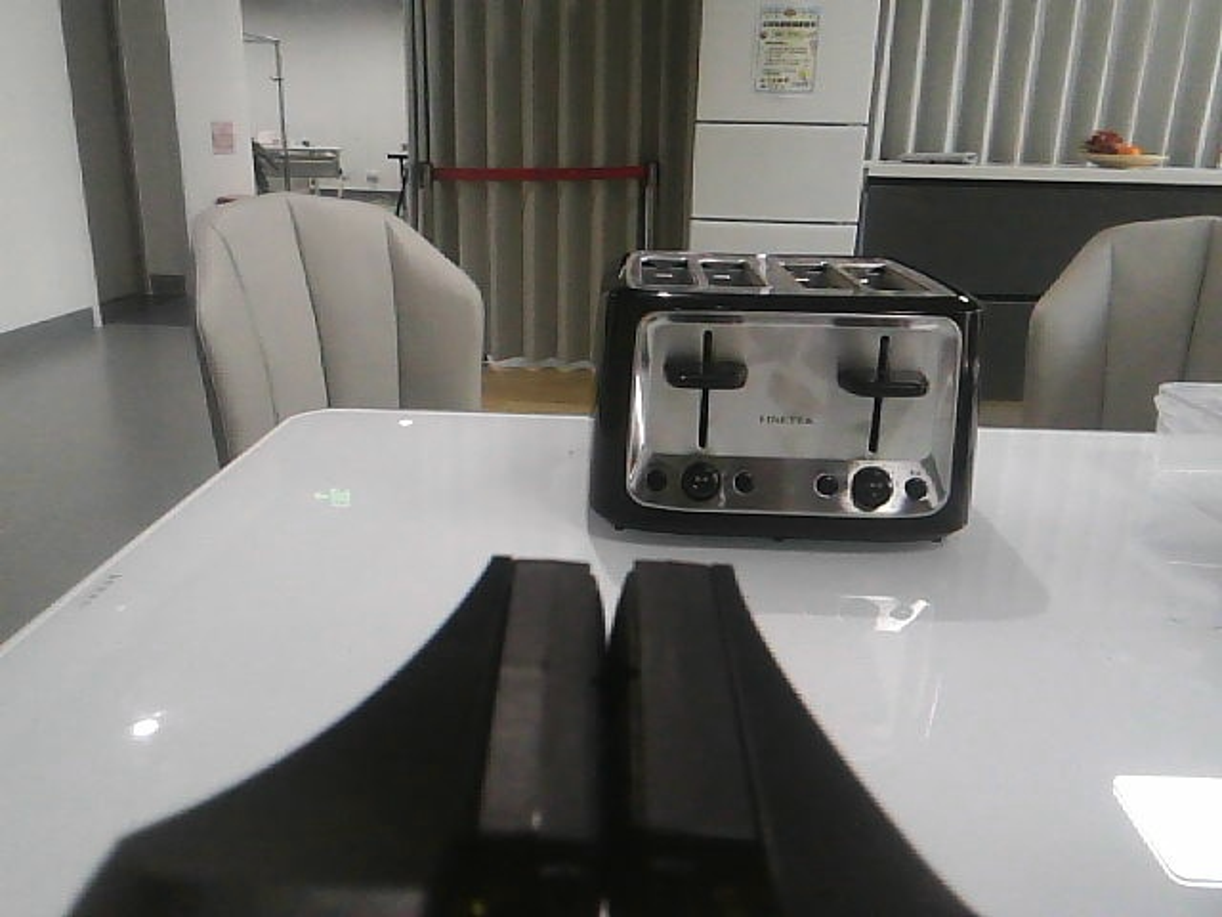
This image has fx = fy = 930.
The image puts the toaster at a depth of 0.621 m.
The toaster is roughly 0.253 m across.
